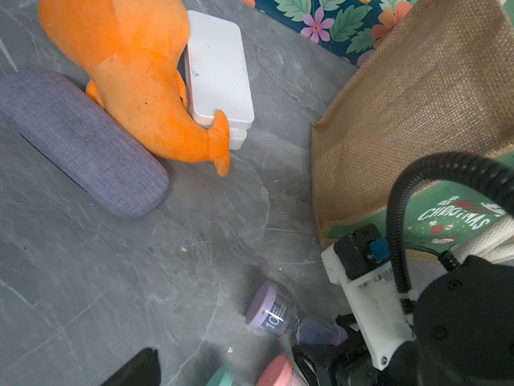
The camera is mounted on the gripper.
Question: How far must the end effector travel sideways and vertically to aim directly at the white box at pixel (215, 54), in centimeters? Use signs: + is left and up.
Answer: +8.8, +10.1

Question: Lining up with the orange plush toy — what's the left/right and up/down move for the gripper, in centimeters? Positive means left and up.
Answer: +15.4, +12.2

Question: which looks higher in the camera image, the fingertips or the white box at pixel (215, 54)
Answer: the white box at pixel (215, 54)

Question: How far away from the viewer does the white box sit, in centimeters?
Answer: 30.0

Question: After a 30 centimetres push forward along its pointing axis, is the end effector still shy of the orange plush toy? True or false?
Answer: false

